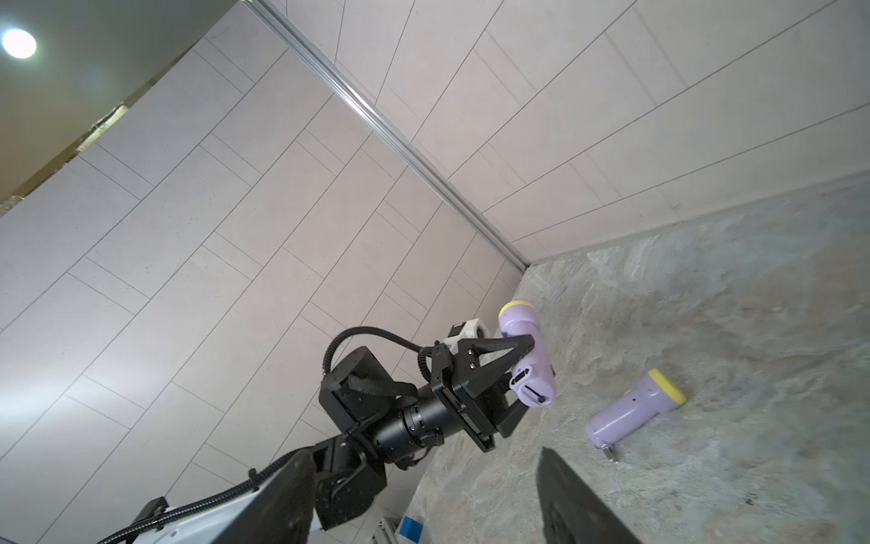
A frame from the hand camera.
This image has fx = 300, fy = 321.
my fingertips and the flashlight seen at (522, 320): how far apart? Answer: 28.3 cm.
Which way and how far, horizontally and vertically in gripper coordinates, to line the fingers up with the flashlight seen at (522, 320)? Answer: Right 11.4 cm; down 10.1 cm.
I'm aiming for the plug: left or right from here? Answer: Right.
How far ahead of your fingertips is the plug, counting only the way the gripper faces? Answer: 15.2 cm.
